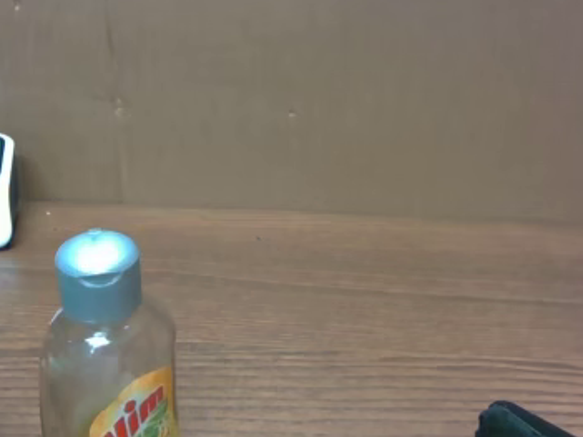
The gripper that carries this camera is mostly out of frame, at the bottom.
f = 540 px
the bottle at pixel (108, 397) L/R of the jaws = Left.
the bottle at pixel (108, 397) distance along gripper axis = 8.8 centimeters.
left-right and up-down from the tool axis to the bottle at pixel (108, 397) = 4.3 centimeters left; 7.3 centimeters down.
